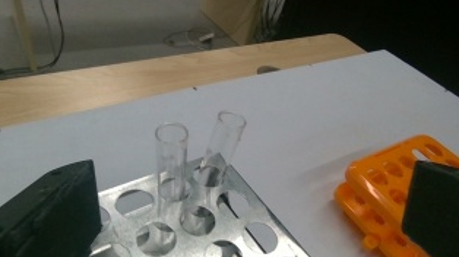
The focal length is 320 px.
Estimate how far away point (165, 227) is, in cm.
15.6
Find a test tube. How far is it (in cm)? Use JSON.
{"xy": [230, 126], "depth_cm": 16.0}
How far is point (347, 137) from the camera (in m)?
0.362
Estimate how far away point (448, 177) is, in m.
0.076
